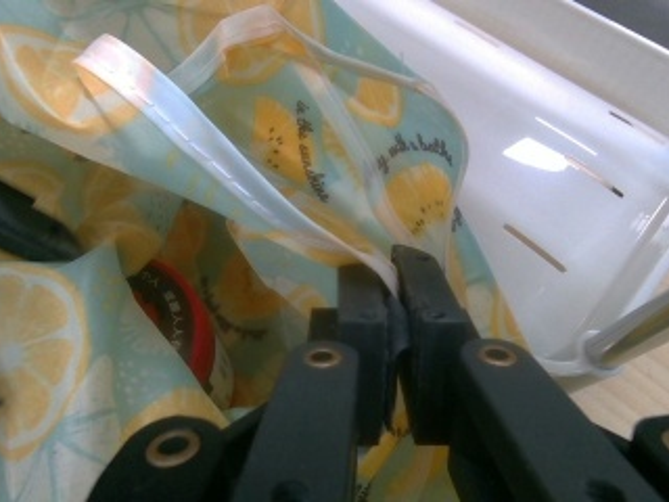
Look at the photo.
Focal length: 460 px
Question: So how far away from us is the spot at <11, 450> in this picture in millimeters? Leave out the unit.
Answer: 90

Question: From the camera's point of view, which is nearer: the spot at <582, 369> or the spot at <373, 160>?
Answer: spot at <373, 160>

Question: Which one is less deep in the scene, the spot at <446, 49> or the spot at <371, 109>?
Answer: spot at <371, 109>

Question: So how far away from us is the spot at <90, 429> in this picture in millimeters? Leave out the unit.
Answer: 89

Question: Estimate depth: the spot at <580, 51>. (in millimeters) Leave out the unit.
Answer: 279

